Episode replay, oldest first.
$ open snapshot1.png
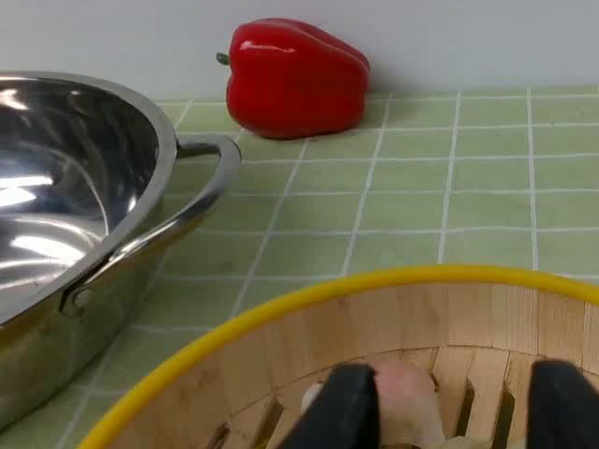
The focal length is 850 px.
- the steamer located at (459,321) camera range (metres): 0.336
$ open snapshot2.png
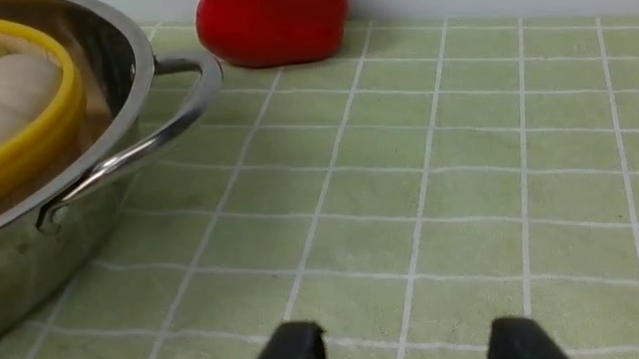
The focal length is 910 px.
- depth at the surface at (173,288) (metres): 0.390
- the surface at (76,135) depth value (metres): 0.373
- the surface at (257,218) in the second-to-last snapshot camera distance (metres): 0.481
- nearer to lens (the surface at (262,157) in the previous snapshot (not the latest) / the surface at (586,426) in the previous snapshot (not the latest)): surface at (586,426) in the previous snapshot (not the latest)
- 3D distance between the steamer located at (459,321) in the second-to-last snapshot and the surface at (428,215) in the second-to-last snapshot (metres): 0.124
